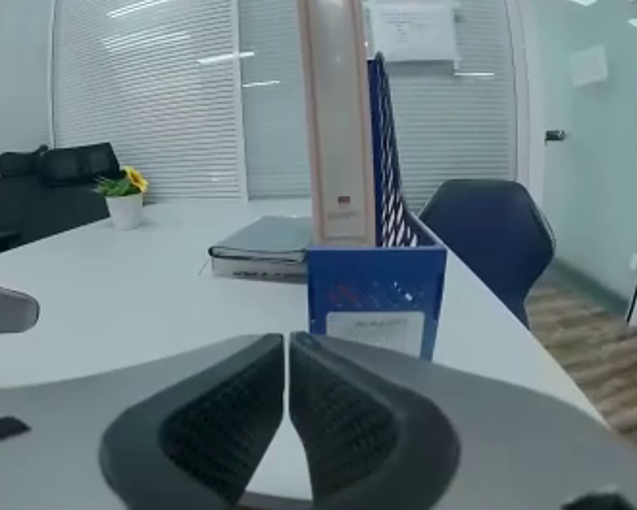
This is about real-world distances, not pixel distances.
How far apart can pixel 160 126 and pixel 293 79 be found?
1.931 feet

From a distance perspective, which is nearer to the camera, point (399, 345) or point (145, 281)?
point (399, 345)

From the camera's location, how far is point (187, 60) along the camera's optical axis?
2.992 ft

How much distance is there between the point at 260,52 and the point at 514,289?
3.891ft

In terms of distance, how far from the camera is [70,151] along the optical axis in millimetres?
910

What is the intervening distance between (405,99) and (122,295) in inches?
40.37

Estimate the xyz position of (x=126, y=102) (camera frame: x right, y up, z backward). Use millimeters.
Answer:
(-836, 635, -981)

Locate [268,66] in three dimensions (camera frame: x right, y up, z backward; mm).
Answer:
(-175, 690, -913)

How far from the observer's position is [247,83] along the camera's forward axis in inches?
36.99

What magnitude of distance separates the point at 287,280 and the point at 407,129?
0.813m

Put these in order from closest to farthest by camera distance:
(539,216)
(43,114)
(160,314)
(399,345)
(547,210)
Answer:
(399,345)
(160,314)
(539,216)
(43,114)
(547,210)

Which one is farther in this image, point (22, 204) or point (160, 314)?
point (22, 204)

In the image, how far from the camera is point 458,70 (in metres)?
0.881

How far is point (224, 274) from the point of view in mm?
439

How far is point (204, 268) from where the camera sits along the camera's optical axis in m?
0.467

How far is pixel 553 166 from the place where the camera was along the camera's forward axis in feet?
5.785

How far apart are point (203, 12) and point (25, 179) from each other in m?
1.057

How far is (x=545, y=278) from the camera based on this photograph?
200.0 centimetres

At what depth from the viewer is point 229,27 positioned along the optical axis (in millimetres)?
861

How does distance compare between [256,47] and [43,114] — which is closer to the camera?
[256,47]

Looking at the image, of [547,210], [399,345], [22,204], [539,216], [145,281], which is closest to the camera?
[399,345]

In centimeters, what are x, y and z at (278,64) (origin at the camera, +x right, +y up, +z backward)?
(-13.8, 69.3, -90.9)

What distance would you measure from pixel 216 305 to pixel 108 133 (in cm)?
121.0
